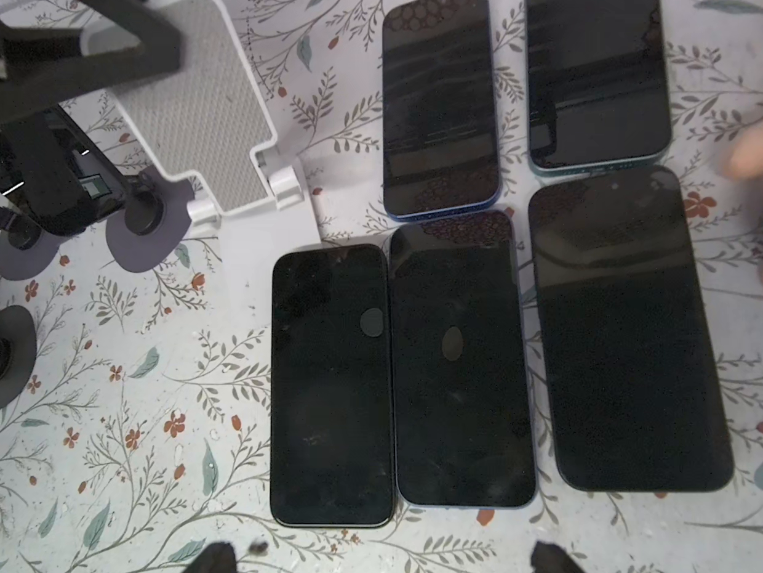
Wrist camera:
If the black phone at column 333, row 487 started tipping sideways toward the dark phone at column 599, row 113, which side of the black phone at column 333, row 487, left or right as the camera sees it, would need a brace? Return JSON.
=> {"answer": "right"}
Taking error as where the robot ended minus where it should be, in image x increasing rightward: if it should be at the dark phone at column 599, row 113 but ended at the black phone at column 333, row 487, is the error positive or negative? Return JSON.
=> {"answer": "negative"}
